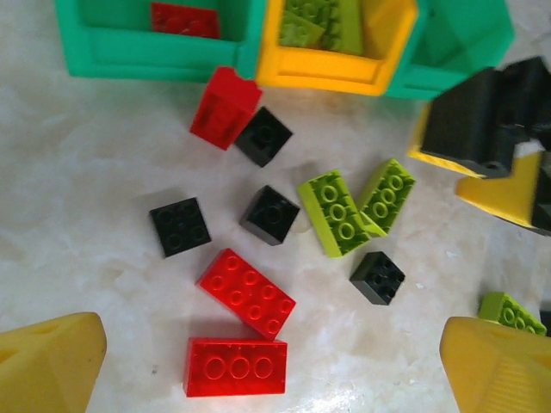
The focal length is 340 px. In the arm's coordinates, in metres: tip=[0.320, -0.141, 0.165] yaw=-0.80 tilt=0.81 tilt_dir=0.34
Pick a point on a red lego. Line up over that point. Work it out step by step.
Red lego: pixel (232, 281)
Going straight down, the gripper lands at: (182, 314)
Error right in the image ~ 0.028 m
Error up in the image ~ 0.020 m
Image right, in the arm's axes = (cos(yaw), sin(yaw)) = (cos(-0.80), sin(-0.80)) = (0.697, -0.717)
Image up, in the arm's axes = (-sin(yaw), cos(yaw)) = (0.717, 0.697)
Move = error right * image right + error up * image up = 0.028 * (0.697, -0.717) + 0.020 * (0.717, 0.697) = (0.034, -0.006) m
Target = tip + move = (0.320, -0.141) + (0.034, -0.006) = (0.354, -0.147) m
Distance to move = sqrt(0.034**2 + (-0.006)**2) = 0.035 m
Already lined up (within 0.02 m)? 0.035 >= 0.02, so no
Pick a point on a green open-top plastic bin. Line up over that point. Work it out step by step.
Green open-top plastic bin: pixel (109, 39)
Going straight down, the gripper lands at: (182, 314)
Error right in the image ~ -0.062 m
Error up in the image ~ 0.160 m
Image right, in the arm's axes = (cos(yaw), sin(yaw)) = (cos(-0.80), sin(-0.80)) = (0.697, -0.717)
Image up, in the arm's axes = (-sin(yaw), cos(yaw)) = (0.717, 0.697)
Move = error right * image right + error up * image up = -0.062 * (0.697, -0.717) + 0.160 * (0.717, 0.697) = (0.072, 0.156) m
Target = tip + move = (0.320, -0.141) + (0.072, 0.156) = (0.392, 0.015) m
Distance to move = sqrt(0.072**2 + 0.156**2) = 0.172 m
Already lined up (within 0.02 m)? 0.172 >= 0.02, so no
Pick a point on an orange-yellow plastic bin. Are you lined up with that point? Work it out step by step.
Orange-yellow plastic bin: pixel (389, 21)
Going straight down, the gripper lands at: (182, 314)
Error right in the image ~ 0.135 m
Error up in the image ~ 0.225 m
Image right, in the arm's axes = (cos(yaw), sin(yaw)) = (cos(-0.80), sin(-0.80)) = (0.697, -0.717)
Image up, in the arm's axes = (-sin(yaw), cos(yaw)) = (0.717, 0.697)
Move = error right * image right + error up * image up = 0.135 * (0.697, -0.717) + 0.225 * (0.717, 0.697) = (0.255, 0.060) m
Target = tip + move = (0.320, -0.141) + (0.255, 0.060) = (0.575, -0.081) m
Distance to move = sqrt(0.255**2 + 0.060**2) = 0.262 m
Lined up (within 0.02 m)? 0.262 >= 0.02, so no
